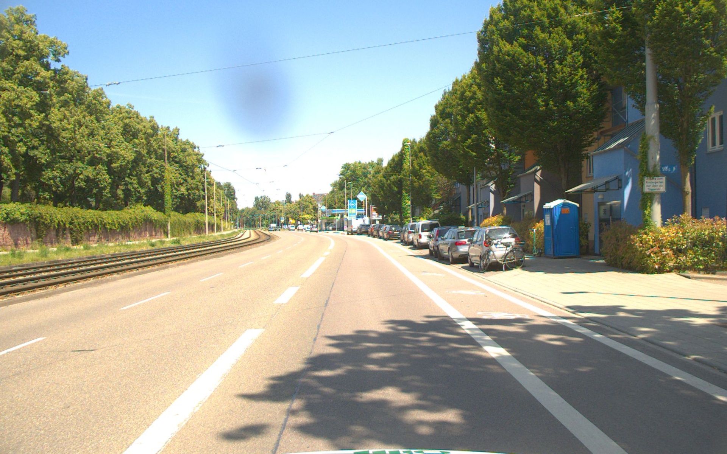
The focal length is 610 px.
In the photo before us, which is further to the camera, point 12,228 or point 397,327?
point 12,228

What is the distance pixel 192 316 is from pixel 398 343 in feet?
13.9

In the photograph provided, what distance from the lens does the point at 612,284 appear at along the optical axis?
15710 mm

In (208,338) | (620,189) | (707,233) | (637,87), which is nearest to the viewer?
(208,338)

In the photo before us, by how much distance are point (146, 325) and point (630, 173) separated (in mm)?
18096

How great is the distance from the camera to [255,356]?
721cm

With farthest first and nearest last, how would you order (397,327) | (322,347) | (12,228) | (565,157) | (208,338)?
(12,228) → (565,157) → (397,327) → (208,338) → (322,347)

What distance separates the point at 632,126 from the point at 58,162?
50346 mm

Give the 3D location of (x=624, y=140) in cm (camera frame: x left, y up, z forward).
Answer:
(-935, 291, 2239)

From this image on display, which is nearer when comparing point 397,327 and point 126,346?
point 126,346

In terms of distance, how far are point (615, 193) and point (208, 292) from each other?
15.7m

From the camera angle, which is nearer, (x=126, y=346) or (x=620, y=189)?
(x=126, y=346)

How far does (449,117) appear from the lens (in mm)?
48855

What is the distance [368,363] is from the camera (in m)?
6.87

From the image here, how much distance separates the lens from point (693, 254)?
17.2 metres

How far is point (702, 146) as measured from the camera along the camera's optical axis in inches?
848

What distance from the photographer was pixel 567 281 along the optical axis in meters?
16.7

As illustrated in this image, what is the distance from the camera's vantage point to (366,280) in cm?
1711

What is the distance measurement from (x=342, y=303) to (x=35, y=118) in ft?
115

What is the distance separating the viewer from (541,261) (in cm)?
2270

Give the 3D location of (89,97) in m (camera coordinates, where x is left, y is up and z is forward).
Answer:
(27.69, 11.86, 60.57)

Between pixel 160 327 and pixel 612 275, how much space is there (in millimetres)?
12729

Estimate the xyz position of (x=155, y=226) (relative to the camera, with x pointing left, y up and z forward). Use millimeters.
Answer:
(24913, -396, 71048)
